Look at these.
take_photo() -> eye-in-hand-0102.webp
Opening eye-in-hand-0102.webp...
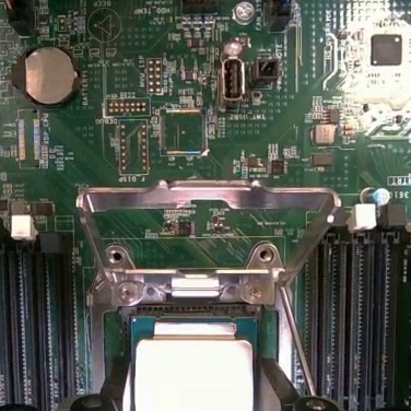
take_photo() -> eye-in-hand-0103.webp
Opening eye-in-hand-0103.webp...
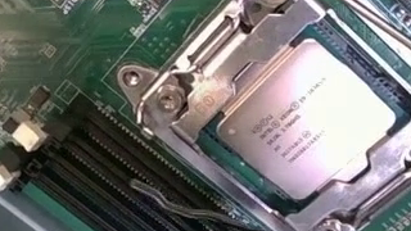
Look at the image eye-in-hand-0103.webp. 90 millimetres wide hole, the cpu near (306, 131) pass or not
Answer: yes
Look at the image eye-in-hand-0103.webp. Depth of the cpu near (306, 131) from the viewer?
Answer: Looks like 155 millimetres.
